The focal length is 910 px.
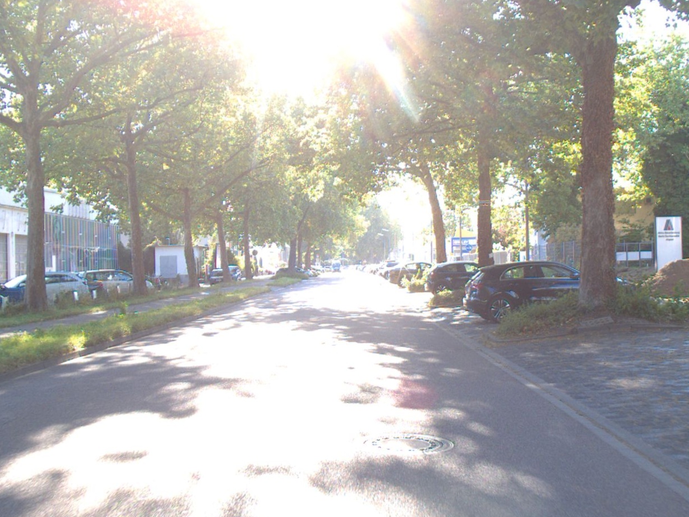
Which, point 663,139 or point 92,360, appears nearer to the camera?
point 92,360

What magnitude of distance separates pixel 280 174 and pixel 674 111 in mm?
30793

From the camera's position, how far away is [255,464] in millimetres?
6863

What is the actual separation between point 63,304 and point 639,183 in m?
57.9

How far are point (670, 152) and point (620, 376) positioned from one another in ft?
217

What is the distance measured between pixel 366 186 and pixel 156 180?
19.8m

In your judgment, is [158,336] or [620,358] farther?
[158,336]

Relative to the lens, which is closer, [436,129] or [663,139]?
[436,129]

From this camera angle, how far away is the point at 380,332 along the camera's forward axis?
1956cm

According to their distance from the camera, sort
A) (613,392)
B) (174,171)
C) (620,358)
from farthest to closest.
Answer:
(174,171), (620,358), (613,392)

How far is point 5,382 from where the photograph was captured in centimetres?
1295

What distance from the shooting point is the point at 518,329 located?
56.9ft

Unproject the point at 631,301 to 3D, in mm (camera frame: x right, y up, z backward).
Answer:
(5561, -804, -17418)

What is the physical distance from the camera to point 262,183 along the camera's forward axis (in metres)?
68.1

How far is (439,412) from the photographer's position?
9097mm

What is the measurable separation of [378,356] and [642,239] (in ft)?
220

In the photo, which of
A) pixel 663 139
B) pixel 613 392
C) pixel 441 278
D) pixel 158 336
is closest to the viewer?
pixel 613 392

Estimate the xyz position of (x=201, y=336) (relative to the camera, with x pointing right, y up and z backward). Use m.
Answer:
(-3.11, -1.62, -19.96)

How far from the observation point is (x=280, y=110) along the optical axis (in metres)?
48.1

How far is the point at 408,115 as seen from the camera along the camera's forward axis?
114 feet

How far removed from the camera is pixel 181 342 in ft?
59.9

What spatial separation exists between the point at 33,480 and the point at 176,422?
2049mm

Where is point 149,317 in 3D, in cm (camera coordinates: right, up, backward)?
(-503, -146, -2366)
